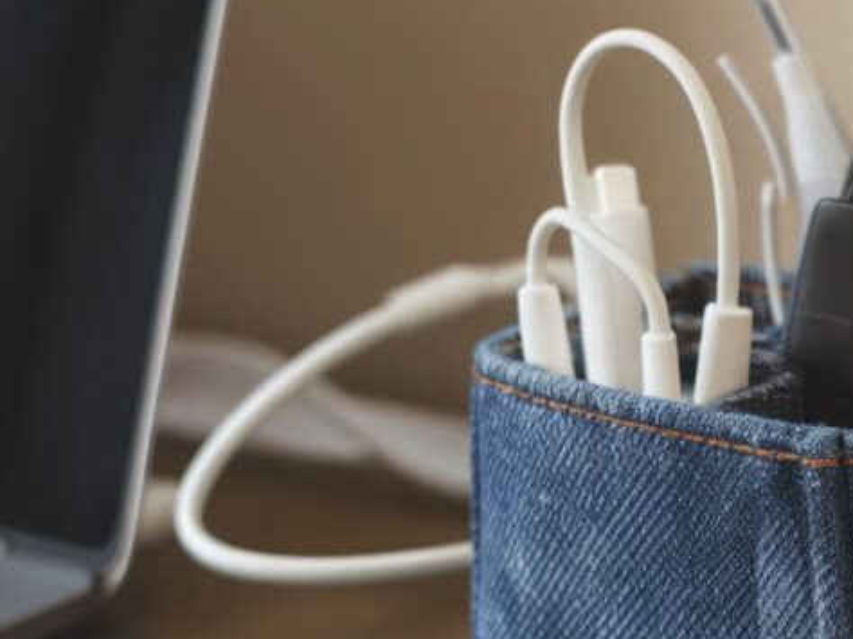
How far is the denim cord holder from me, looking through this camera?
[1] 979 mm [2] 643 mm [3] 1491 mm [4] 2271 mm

[2] 643 mm

